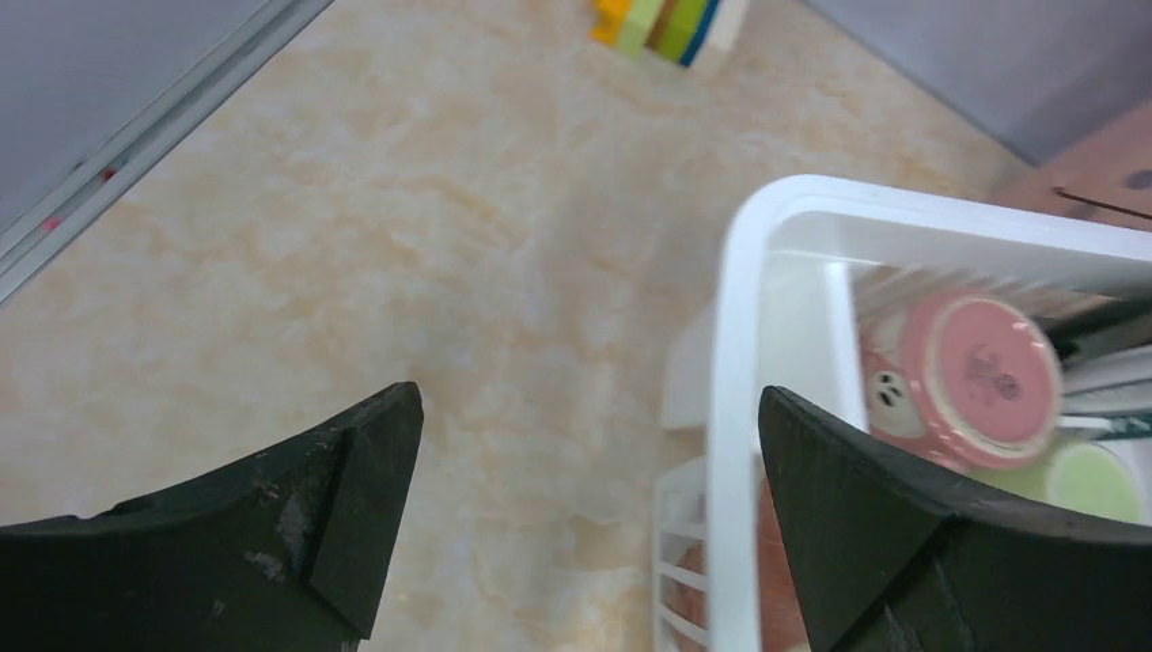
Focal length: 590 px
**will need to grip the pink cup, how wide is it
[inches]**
3.5 inches

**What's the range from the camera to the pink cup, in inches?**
10.5 inches

